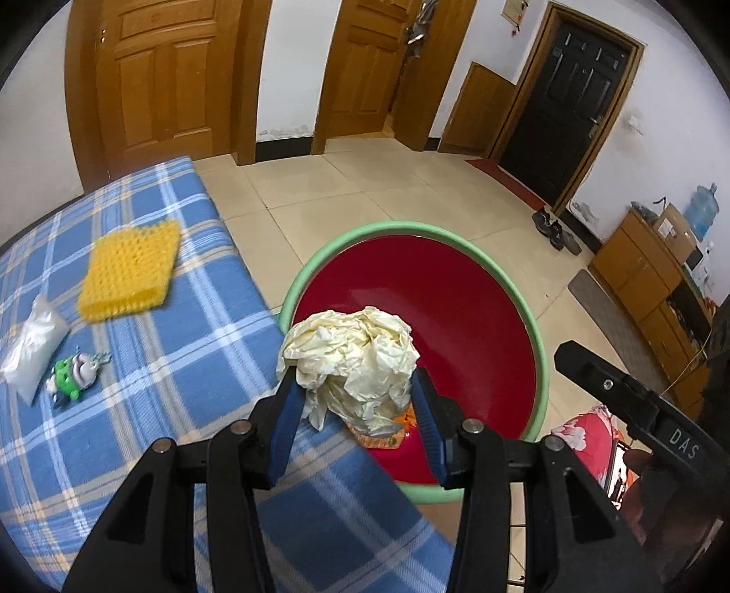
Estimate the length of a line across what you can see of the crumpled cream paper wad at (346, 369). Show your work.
Actual size: about 4.7 cm
Edge pixels: (340, 417), (355, 312)
Size in pixels = sqrt((355 - 340)^2 + (417 - 312)^2) = 106 px
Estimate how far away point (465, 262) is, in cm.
27.7
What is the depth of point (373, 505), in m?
0.112
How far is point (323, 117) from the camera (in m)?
1.345
